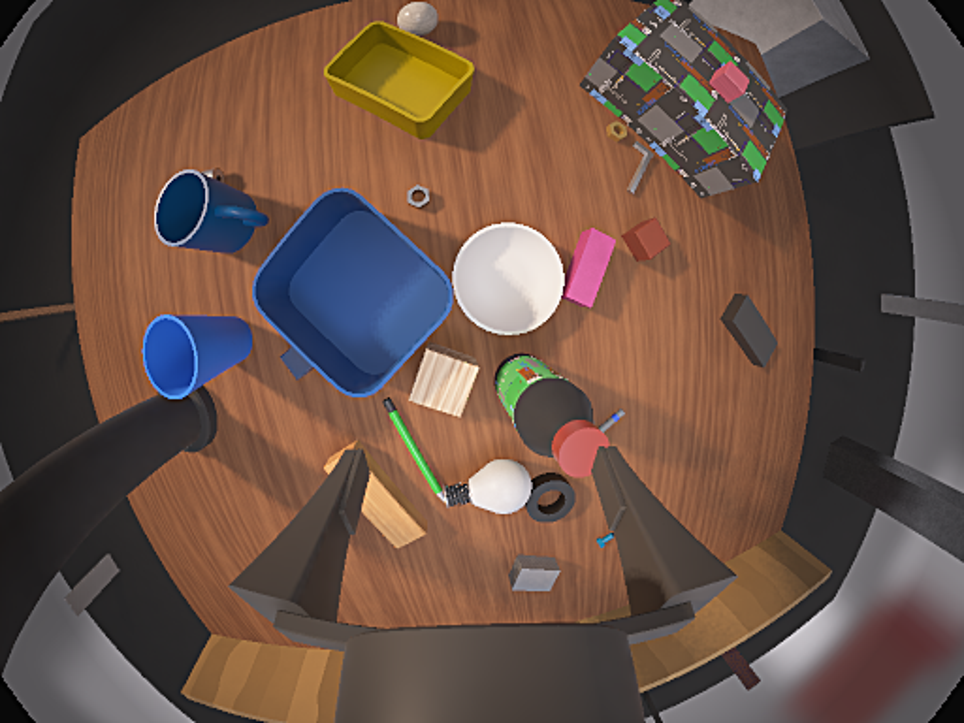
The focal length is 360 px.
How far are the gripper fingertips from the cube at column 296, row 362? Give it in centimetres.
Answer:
approx. 24.1 centimetres
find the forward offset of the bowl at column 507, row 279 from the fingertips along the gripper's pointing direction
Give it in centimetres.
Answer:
approx. 22.7 centimetres
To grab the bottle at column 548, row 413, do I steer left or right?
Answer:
right
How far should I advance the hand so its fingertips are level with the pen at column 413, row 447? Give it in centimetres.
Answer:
approx. 16.0 centimetres
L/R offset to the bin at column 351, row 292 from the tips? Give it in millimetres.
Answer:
118 millimetres to the left
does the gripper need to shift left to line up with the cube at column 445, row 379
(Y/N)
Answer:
Y
